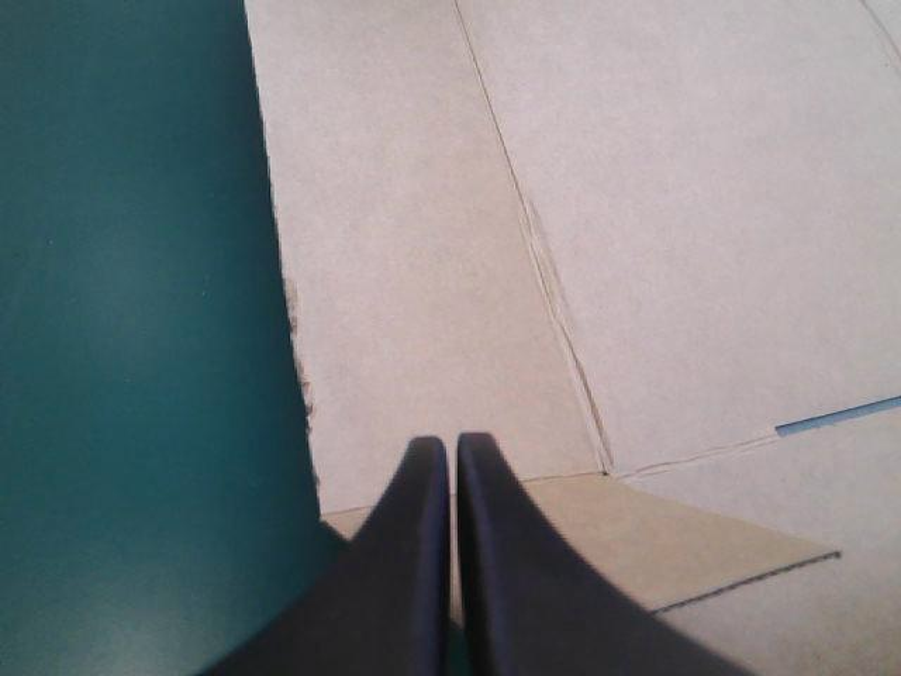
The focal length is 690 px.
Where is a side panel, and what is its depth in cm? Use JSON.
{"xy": [423, 282], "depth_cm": 26.3}
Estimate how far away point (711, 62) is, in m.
0.31
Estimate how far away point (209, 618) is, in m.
0.22
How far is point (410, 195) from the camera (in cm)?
28.0
